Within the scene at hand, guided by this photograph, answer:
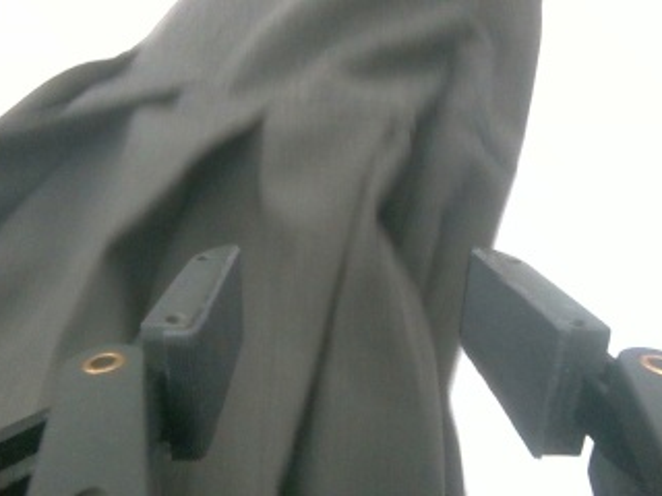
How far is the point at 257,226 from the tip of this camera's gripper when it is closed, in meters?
0.096

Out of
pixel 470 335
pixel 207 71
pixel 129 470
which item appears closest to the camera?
pixel 129 470

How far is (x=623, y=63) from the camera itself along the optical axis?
0.241 meters

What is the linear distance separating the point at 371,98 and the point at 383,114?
11mm

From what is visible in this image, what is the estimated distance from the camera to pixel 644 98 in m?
0.230

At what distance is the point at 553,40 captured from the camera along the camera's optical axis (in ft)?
0.836

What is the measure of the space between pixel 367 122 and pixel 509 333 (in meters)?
0.150

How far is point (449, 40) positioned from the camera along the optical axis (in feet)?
0.752

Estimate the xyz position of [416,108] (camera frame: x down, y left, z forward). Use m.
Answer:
(-0.067, -0.041, 0.218)

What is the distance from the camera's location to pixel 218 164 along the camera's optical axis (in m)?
0.214

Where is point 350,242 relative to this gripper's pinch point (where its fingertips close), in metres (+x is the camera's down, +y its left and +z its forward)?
(-0.009, -0.004, 0.082)

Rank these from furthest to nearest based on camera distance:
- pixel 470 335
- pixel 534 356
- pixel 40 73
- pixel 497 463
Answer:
pixel 40 73 → pixel 497 463 → pixel 470 335 → pixel 534 356

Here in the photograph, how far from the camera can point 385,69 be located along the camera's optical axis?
0.224 meters

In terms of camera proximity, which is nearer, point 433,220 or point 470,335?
point 470,335

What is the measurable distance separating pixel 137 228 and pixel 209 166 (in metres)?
0.044

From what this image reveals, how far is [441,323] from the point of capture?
199 mm

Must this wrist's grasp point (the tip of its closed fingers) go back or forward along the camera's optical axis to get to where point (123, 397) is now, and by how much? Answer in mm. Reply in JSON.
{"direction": "back", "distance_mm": 54}

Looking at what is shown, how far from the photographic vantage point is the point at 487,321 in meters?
0.094

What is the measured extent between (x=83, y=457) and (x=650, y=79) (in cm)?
28.7

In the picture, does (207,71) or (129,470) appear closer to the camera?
(129,470)

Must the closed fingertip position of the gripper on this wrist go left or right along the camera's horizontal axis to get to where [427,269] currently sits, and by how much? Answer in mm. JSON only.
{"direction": "right", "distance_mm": 39}

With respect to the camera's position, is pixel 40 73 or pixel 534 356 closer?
pixel 534 356

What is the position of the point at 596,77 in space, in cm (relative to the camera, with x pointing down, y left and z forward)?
(-9.0, -13.9, 24.1)

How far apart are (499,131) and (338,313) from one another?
0.404 ft

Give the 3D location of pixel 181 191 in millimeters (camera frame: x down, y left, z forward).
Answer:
(-27, 71, 209)

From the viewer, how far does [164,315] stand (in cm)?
7.5
